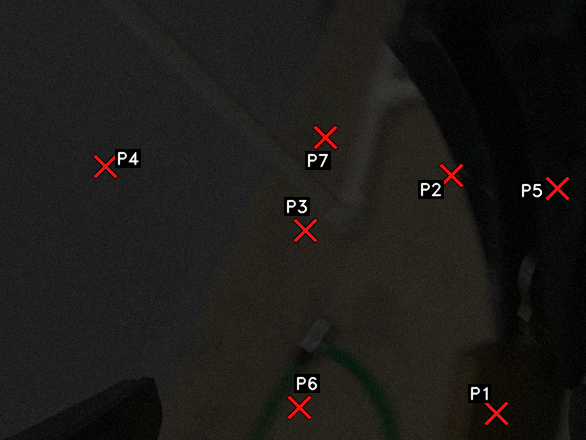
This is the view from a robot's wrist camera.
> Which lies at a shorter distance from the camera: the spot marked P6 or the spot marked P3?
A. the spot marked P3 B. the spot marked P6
B
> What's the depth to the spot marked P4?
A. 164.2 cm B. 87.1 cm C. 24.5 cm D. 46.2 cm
B
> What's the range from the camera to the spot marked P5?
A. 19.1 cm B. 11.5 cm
A
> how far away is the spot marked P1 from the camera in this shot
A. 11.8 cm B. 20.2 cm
B
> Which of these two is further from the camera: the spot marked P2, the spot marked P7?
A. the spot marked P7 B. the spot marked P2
A
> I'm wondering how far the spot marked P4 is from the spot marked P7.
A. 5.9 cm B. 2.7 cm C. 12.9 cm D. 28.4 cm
D
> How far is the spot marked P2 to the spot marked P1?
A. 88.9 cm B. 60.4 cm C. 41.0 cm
B
